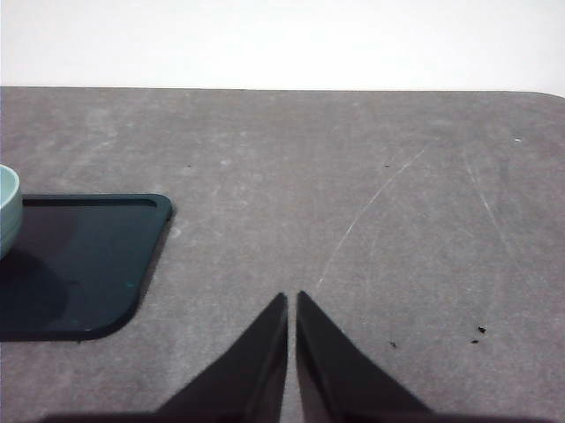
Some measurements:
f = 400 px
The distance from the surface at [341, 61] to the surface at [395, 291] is 470 mm.
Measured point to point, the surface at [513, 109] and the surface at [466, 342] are 505 mm apart.
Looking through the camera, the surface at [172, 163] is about 449 mm away.
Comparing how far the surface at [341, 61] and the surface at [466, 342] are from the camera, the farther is the surface at [341, 61].
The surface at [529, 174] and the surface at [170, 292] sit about 399 mm from each other.
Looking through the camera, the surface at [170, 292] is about 283 mm away.
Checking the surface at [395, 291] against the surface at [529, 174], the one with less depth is the surface at [395, 291].
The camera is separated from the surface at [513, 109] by 626 mm.
